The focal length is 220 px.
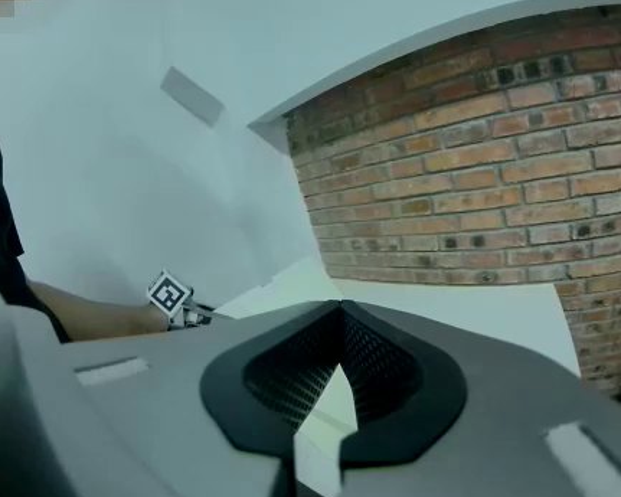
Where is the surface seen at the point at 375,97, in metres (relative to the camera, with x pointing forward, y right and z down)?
(0.483, 0.171, -0.413)

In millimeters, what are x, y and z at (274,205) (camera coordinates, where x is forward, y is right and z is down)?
(760, -129, -149)

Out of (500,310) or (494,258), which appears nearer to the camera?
(500,310)

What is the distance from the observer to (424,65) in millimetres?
362

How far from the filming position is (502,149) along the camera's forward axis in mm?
348

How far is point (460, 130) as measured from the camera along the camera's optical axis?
391mm

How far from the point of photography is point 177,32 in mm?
428

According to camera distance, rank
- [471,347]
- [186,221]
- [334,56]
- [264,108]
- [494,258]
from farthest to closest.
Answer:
[186,221] > [264,108] > [494,258] > [334,56] > [471,347]

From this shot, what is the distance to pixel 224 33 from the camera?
1.697 feet

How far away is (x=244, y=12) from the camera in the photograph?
440 millimetres

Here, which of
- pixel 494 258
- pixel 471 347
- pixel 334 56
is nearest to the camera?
pixel 471 347

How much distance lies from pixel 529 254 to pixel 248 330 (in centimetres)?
66.9

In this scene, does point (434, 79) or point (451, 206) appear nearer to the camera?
point (434, 79)

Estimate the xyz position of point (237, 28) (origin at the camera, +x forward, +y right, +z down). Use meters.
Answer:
(0.485, -0.284, -0.704)

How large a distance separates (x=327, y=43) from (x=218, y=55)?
0.432 metres

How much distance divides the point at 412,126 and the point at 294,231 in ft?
1.797

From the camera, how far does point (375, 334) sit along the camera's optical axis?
83 mm

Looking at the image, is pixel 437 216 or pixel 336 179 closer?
pixel 437 216

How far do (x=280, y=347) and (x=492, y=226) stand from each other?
1.987 feet

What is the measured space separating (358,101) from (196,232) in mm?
671

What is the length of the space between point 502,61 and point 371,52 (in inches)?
12.41

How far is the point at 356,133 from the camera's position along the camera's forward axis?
57.1cm

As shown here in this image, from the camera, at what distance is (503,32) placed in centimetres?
20.5
